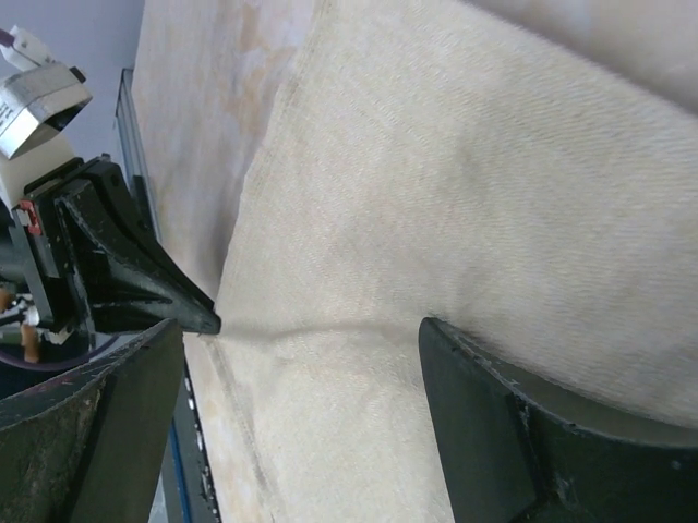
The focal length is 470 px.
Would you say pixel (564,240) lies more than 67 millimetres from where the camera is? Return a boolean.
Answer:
true
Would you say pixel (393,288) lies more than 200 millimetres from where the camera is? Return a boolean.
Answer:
false
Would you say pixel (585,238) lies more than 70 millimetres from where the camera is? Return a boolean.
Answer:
true
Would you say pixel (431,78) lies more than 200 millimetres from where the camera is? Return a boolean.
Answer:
false
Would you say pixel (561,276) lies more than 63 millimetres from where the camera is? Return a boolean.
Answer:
true
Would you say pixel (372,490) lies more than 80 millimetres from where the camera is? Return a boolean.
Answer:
true
